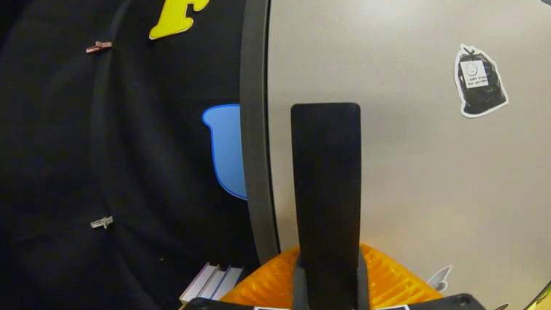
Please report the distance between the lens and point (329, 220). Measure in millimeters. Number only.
102
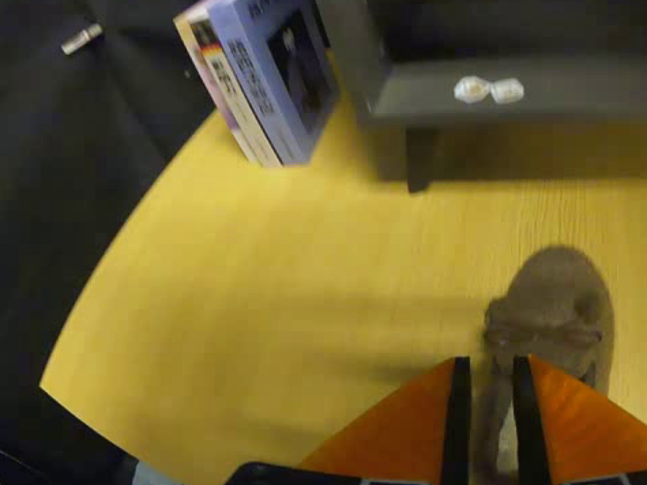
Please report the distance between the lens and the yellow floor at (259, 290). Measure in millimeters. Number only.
439
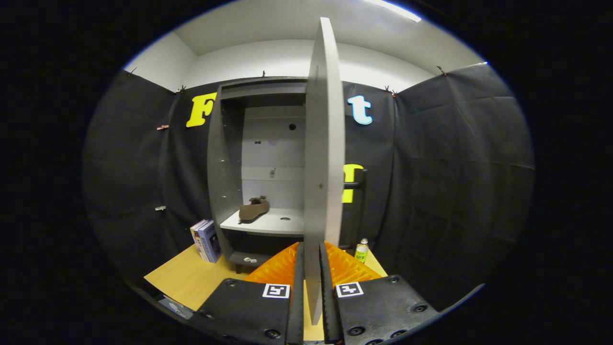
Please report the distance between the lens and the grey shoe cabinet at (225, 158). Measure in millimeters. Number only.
553
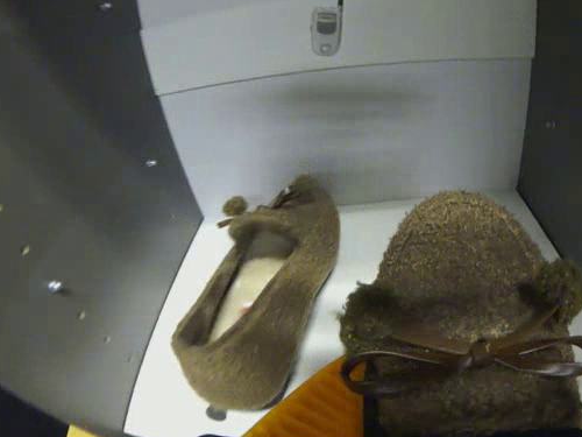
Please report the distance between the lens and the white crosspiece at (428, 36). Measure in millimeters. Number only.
254
